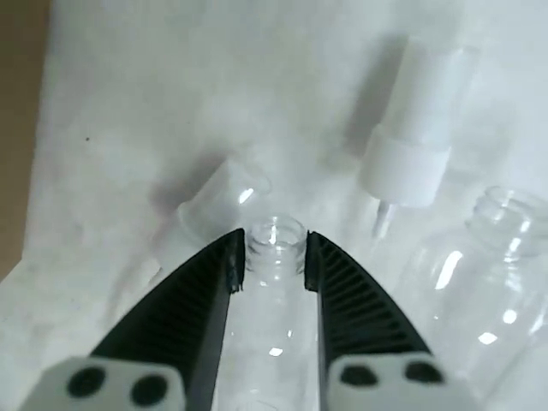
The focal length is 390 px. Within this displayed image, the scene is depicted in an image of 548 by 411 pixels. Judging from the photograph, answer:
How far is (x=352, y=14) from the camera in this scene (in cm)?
11.0

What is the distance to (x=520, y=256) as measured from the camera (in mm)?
141

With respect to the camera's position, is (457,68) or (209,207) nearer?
(457,68)

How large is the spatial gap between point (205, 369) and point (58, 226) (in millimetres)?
94

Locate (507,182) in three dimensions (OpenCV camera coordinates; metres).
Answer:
(0.075, -0.008, 0.129)

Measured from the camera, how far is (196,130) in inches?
5.03

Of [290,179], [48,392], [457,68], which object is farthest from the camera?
[290,179]

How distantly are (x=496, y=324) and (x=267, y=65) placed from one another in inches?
5.29

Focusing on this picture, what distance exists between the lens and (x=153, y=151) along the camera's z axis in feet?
0.435

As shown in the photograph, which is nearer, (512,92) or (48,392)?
(48,392)

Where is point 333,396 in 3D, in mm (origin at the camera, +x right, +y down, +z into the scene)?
(10, 35, 72)

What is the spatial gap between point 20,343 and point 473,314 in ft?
0.659

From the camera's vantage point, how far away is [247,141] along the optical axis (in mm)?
128

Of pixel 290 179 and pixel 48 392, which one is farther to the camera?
pixel 290 179

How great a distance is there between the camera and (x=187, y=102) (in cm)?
12.4

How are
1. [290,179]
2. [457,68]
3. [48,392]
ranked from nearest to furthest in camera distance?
[48,392] → [457,68] → [290,179]

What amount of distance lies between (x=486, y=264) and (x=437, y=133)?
2.48 inches

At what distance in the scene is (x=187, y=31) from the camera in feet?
0.375

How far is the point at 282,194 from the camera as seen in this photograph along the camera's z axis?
0.136 metres

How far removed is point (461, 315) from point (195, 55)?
139 millimetres

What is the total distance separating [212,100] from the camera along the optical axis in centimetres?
12.3

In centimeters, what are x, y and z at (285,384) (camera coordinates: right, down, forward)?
(0.2, 8.6, 18.6)
